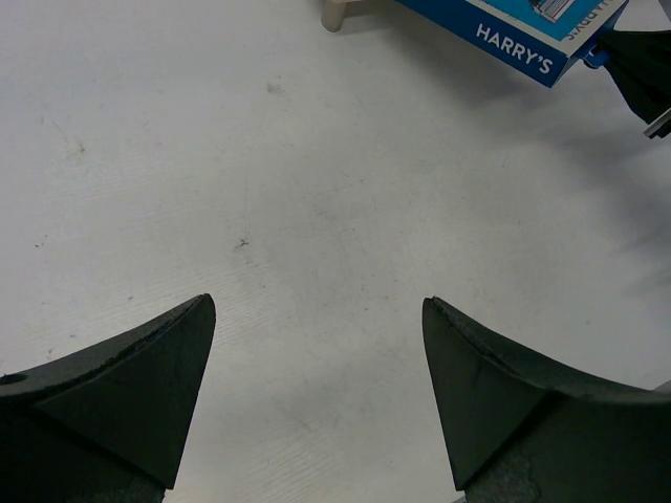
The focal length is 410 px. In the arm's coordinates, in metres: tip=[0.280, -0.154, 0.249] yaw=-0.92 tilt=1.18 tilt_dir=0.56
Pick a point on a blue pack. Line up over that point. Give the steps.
Blue pack: pixel (539, 37)
Where the gripper would land: (269, 346)
Gap right in the picture ≈ 0.194 m
Gap up in the picture ≈ 0.245 m
Picture right, in the arm's axes = (cos(yaw), sin(yaw)) = (cos(-0.92), sin(-0.92)) = (0.606, -0.796)
Picture up, in the arm's axes = (-sin(yaw), cos(yaw)) = (0.796, 0.606)
Move = gap right × picture right + gap up × picture up = 0.194 × (0.606, -0.796) + 0.245 × (0.796, 0.606) = (0.313, -0.006) m
Goal = tip + move = (0.280, -0.154) + (0.313, -0.006) = (0.593, -0.160) m
Distance to move = √(0.313² + (-0.006)²) = 0.313 m
Lined up to begin with (within 0.02 m)? 0.313 ≥ 0.02, so no
